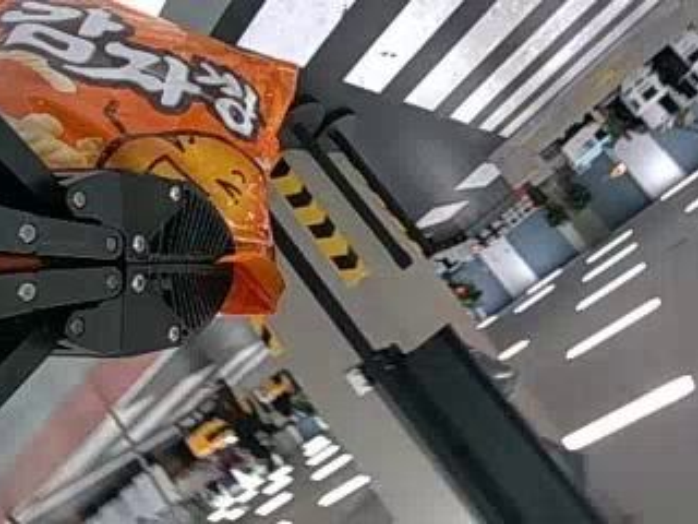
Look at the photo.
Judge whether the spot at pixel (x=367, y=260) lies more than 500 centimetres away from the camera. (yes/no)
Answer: no
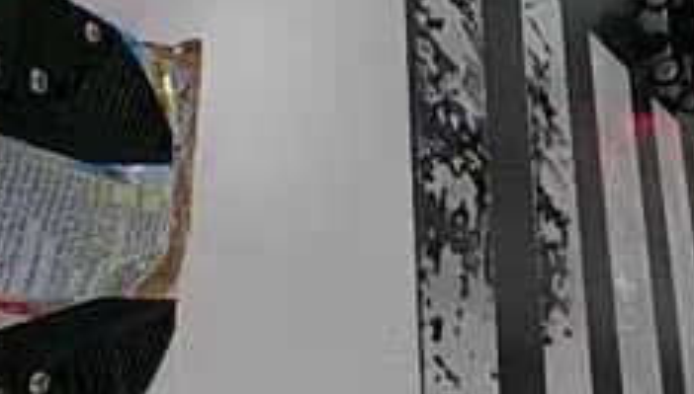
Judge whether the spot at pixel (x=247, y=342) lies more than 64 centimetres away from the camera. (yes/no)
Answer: no
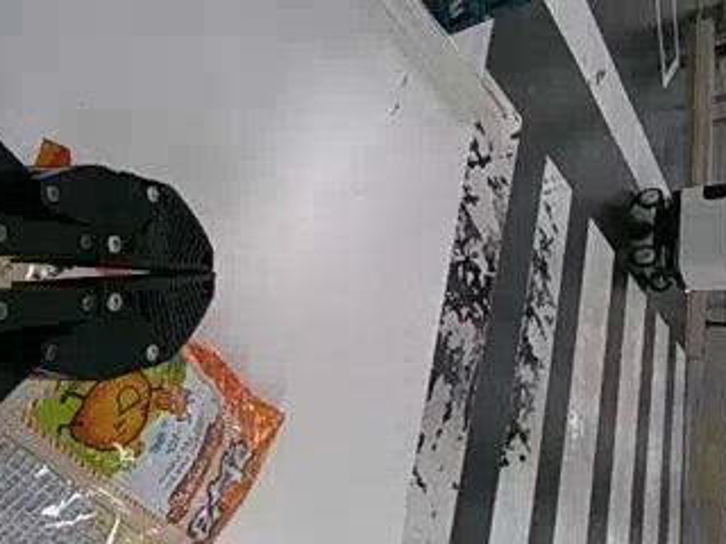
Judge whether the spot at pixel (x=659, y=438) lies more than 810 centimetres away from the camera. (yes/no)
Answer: no
